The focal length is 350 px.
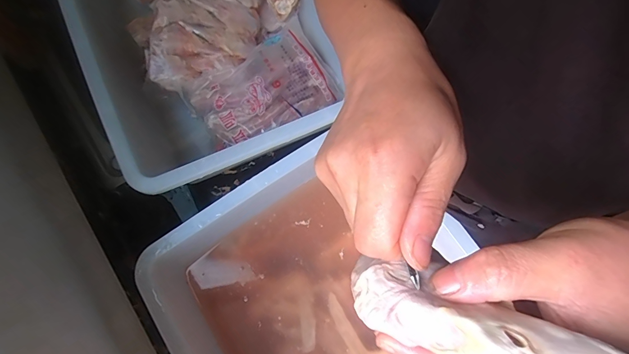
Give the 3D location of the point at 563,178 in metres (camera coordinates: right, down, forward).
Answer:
(0.192, 0.001, 0.270)

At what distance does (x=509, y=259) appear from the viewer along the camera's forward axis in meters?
0.150

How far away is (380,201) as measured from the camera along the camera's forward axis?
16.5cm

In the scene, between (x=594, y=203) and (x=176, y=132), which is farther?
(x=176, y=132)

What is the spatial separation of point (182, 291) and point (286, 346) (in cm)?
16.9

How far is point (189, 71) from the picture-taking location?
0.597 meters

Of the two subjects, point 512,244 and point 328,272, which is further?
point 328,272

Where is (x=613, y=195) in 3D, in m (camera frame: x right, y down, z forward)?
(0.209, 0.013, 0.243)

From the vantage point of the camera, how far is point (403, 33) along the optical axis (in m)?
0.210

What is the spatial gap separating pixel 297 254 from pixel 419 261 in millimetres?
385

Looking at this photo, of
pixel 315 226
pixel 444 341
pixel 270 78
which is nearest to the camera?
pixel 444 341

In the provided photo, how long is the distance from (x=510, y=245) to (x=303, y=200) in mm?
408

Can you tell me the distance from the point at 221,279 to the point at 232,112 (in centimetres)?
26.5

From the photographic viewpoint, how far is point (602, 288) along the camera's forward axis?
0.145 meters

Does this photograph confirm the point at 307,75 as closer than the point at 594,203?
No

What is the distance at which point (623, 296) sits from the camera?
14.4 cm

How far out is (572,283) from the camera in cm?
14.7

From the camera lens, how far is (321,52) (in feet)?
2.137

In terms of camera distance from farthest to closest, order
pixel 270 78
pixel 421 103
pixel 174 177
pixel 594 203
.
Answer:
pixel 270 78, pixel 174 177, pixel 594 203, pixel 421 103

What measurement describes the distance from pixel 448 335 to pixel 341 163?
0.302 ft

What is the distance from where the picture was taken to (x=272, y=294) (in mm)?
524

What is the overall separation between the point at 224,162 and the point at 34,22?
56.2cm

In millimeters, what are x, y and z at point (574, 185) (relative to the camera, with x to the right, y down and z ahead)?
(197, 7, 265)
